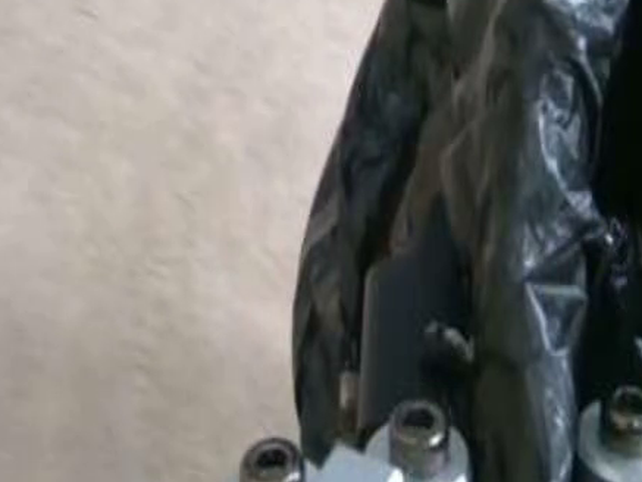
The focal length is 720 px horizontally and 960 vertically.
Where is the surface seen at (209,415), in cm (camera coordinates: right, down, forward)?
(-6.9, 8.2, 45.5)

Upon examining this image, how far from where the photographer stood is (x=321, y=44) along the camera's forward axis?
25.01 inches

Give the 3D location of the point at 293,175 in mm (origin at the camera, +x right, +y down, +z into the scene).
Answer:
(-21, -38, 563)

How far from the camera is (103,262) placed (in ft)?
1.52

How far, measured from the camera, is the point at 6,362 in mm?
415

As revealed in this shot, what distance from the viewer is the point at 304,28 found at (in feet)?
2.08

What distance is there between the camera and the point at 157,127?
52.3 cm

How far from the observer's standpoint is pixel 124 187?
19.33 inches

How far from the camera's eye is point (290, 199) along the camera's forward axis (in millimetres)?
554

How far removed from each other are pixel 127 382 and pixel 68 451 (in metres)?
0.05

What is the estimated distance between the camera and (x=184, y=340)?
1.534 feet

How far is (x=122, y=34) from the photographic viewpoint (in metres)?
0.54

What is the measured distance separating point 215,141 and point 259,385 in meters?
0.15

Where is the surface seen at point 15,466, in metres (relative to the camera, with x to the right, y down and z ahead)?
(-0.164, 0.091, 0.396)
